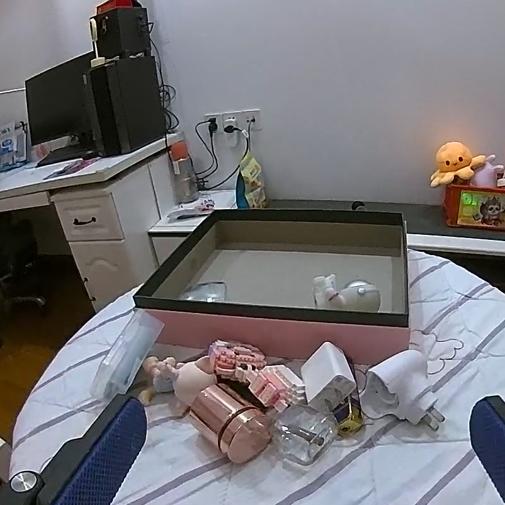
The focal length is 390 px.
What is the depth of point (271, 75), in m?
1.339
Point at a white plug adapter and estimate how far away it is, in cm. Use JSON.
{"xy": [398, 384], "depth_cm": 28.4}
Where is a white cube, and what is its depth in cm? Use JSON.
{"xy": [329, 373], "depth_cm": 30.7}
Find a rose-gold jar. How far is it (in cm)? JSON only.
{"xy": [235, 422], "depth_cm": 26.7}
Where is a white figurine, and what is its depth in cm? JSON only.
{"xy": [347, 293], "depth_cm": 37.9}
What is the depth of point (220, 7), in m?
1.206
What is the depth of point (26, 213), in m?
1.895
